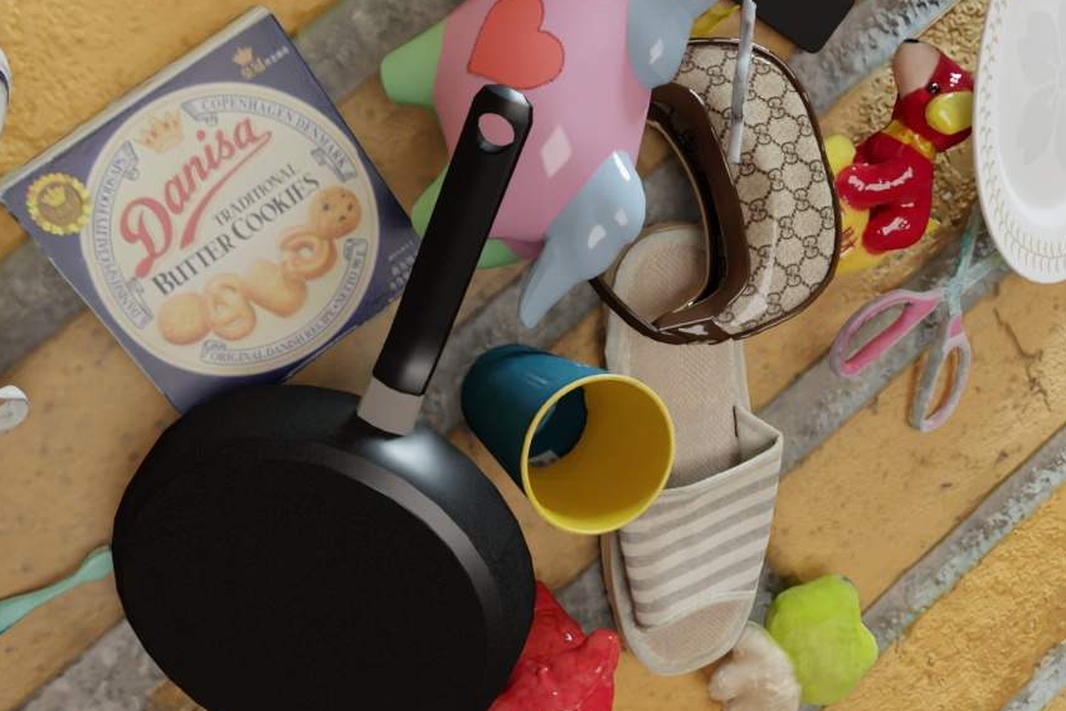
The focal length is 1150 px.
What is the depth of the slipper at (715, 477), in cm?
66.7
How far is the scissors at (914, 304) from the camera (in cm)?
71.6
